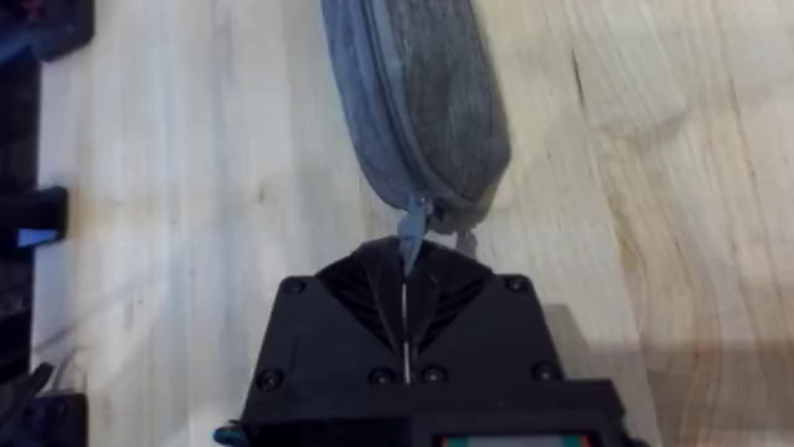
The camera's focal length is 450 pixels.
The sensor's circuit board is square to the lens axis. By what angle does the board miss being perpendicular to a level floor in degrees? 67 degrees.
